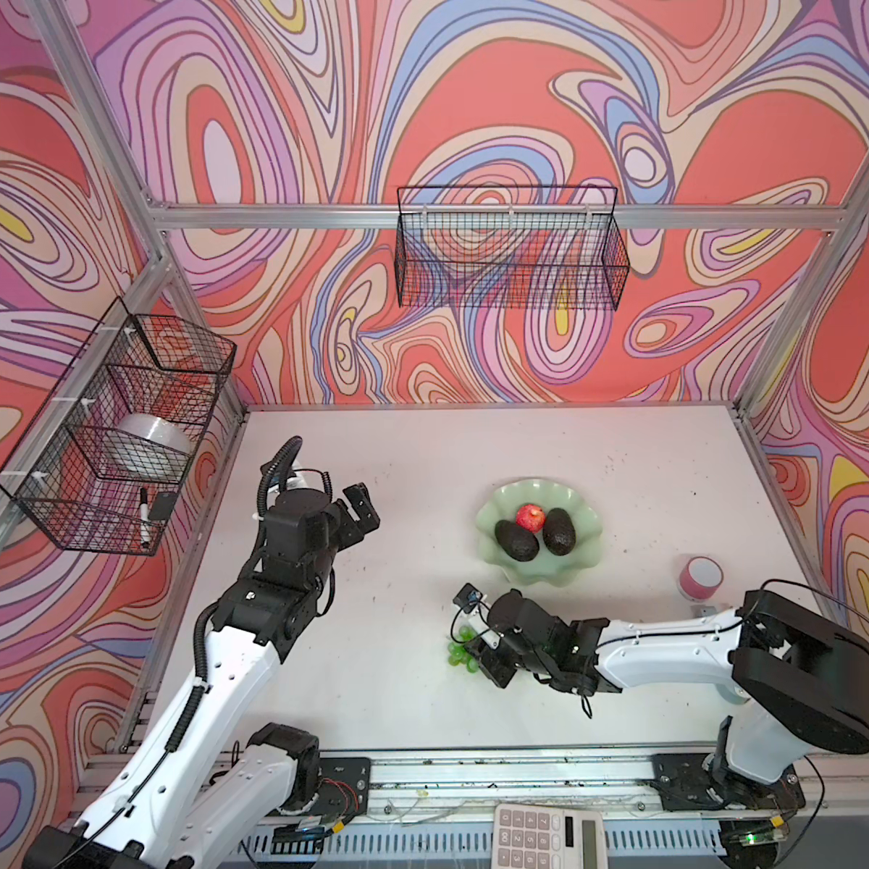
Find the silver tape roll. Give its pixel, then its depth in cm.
(169, 439), 74.8 cm
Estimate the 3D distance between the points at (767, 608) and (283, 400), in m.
1.088
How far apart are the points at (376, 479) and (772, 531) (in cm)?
79.6
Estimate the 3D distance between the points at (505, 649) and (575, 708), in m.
0.187
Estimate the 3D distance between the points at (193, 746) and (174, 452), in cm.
41.6
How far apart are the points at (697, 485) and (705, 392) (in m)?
0.291
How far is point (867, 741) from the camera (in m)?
0.434
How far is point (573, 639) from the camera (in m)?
0.671
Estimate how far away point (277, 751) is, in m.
0.639
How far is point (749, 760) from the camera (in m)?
0.612
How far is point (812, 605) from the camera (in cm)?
93.3
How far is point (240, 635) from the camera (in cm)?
50.6
